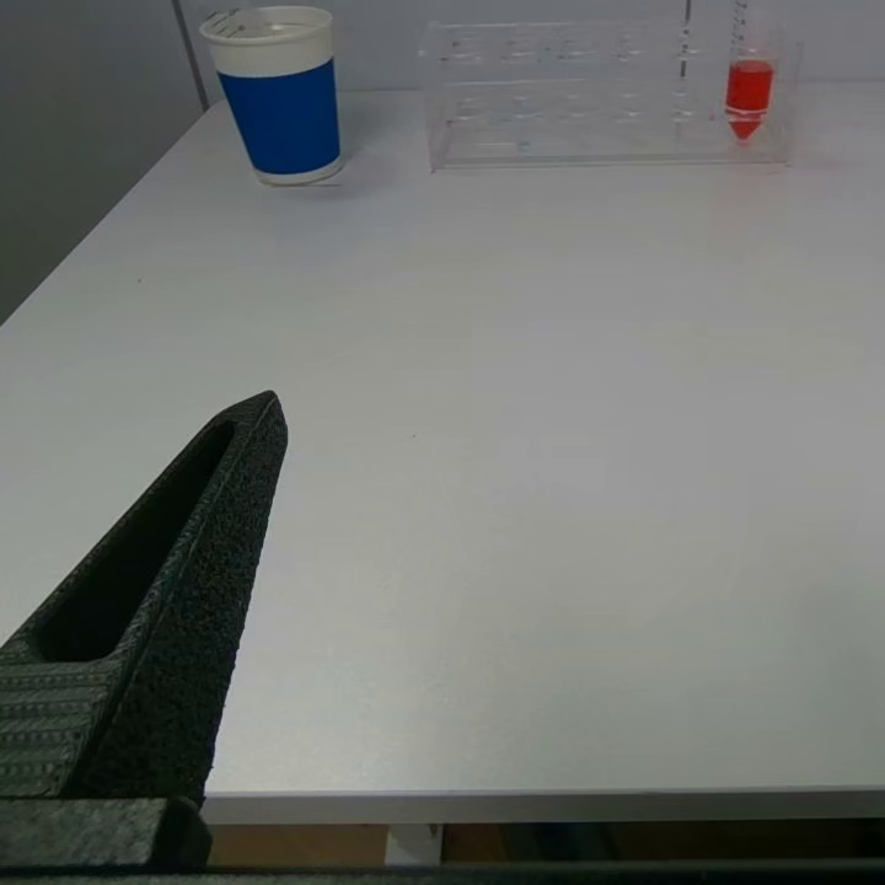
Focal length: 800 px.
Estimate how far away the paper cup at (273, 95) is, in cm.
47.9
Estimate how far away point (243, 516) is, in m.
0.104
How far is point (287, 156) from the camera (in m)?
0.504
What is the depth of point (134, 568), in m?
0.087
